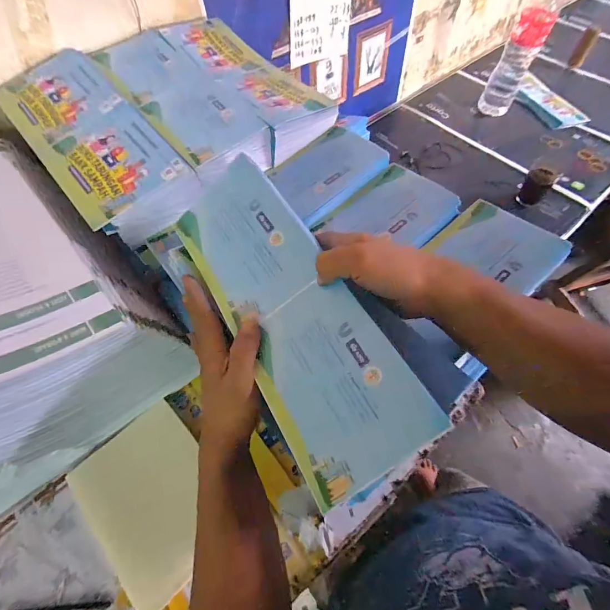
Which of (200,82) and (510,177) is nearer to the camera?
(200,82)

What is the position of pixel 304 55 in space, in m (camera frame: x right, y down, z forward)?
(0.000, -0.554, 0.753)

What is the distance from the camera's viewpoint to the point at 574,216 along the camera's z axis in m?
0.828

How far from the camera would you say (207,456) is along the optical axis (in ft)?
0.995

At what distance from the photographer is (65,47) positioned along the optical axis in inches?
19.45

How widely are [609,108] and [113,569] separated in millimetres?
1702

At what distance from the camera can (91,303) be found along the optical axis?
32.6 centimetres

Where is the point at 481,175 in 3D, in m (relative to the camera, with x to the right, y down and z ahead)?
(0.449, -0.328, 0.861)

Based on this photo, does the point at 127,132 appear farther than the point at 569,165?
No

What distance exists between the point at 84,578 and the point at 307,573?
28.9 cm

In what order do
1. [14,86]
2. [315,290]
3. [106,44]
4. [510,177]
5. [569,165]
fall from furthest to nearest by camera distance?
[569,165] > [510,177] > [106,44] > [14,86] > [315,290]

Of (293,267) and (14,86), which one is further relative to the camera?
(14,86)

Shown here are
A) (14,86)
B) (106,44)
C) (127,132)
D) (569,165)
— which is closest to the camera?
(127,132)

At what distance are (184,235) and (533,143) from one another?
110.5cm

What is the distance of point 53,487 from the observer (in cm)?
52.3

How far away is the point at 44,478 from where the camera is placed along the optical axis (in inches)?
18.92

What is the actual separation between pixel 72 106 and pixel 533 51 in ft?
3.533

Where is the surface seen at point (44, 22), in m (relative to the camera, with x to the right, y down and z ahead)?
(-0.355, -0.386, 0.468)

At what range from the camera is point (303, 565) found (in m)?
0.457

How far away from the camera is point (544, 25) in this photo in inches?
32.90

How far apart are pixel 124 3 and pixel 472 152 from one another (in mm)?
805

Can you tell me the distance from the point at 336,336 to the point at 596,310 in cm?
174.8

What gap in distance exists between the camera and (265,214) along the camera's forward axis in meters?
0.327
